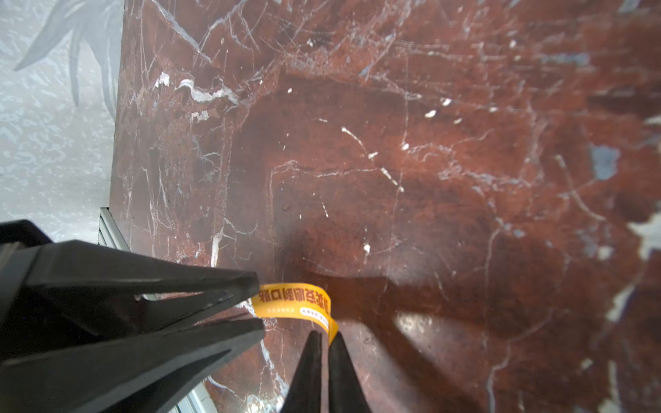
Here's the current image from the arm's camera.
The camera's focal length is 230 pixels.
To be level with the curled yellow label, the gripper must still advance 29 millimeters.
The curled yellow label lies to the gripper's left.
